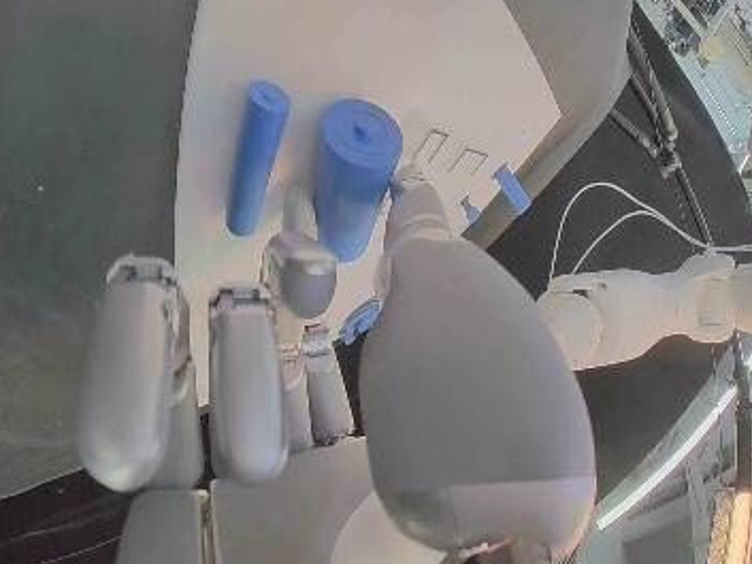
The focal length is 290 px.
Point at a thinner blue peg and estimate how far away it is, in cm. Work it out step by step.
Position in the image: (258, 156)
Endpoints: (244, 237), (271, 84)
Apparent span = sqrt((271 - 244)^2 + (237 - 84)^2) = 155 px
Physical span ≈ 5.0 cm
Distance from the camera = focal length * physical span / apparent span = 290 * 5.0 / 155 = 9.4 cm
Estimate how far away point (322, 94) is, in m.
0.100
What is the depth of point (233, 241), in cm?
13.1
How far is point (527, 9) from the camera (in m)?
0.120
